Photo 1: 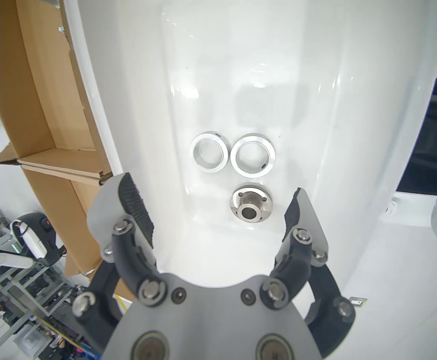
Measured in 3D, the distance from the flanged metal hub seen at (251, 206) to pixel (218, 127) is 10.2 cm.
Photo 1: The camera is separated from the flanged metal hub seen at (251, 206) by 19.7 cm.
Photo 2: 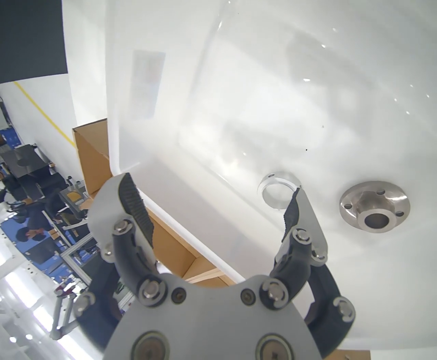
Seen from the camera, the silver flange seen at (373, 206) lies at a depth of 13.4 cm.
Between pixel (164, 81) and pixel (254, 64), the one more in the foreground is pixel (254, 64).
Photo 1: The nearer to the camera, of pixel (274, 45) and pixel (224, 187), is pixel (274, 45).
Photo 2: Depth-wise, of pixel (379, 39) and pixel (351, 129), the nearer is pixel (379, 39).
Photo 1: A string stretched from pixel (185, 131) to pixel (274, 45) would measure 12.7 cm.
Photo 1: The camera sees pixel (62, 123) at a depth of 26.9 cm.
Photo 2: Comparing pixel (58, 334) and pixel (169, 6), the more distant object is pixel (58, 334).
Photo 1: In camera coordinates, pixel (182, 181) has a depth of 24.0 cm.
